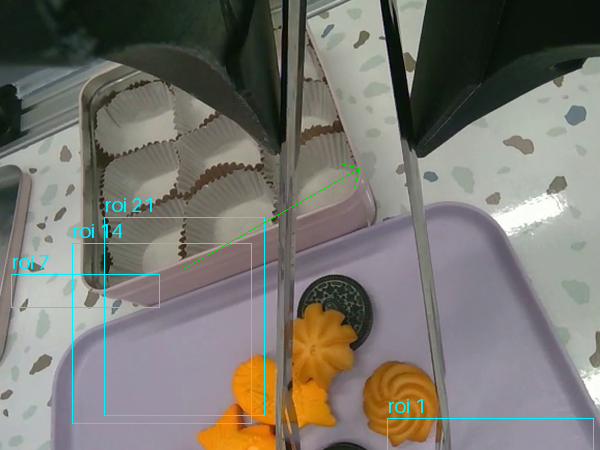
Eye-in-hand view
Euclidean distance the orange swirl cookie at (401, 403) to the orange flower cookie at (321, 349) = 5.0 cm.
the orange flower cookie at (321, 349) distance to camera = 22.0 cm.
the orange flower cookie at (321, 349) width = 3.3 cm.
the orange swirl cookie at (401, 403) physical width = 3.9 cm.
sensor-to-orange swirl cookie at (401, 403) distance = 20.9 cm.
